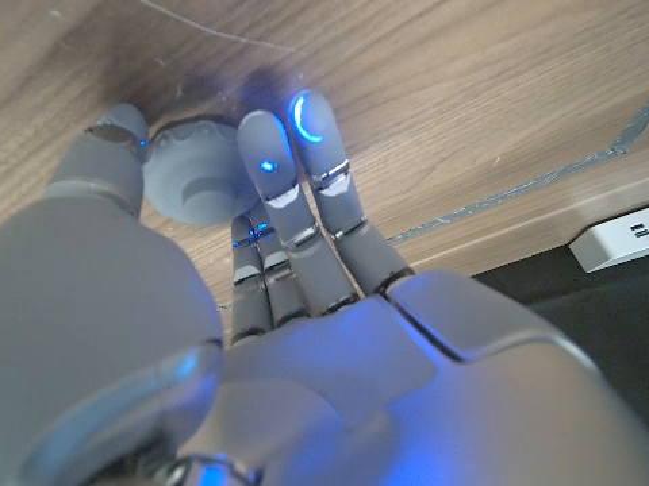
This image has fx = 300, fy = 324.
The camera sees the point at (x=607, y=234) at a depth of 43.2 centimetres.
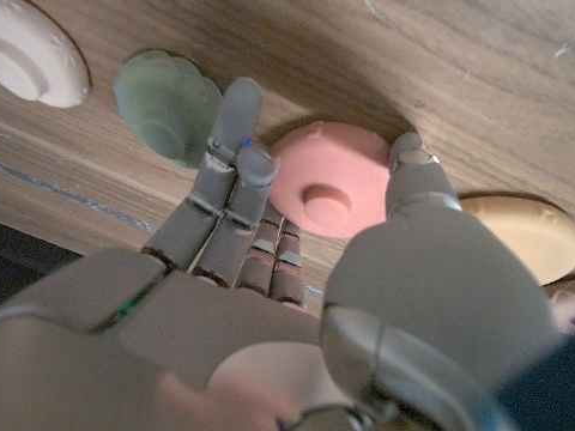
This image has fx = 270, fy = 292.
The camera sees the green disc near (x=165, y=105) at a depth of 12.5 centimetres.
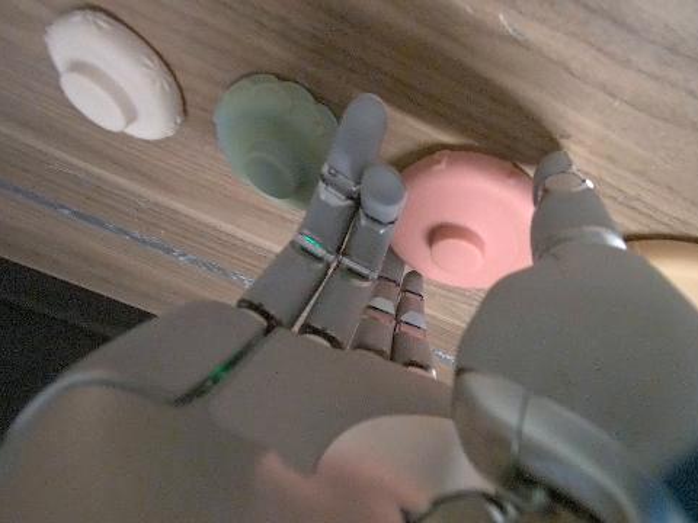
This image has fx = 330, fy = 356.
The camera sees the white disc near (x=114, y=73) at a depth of 15.3 centimetres.
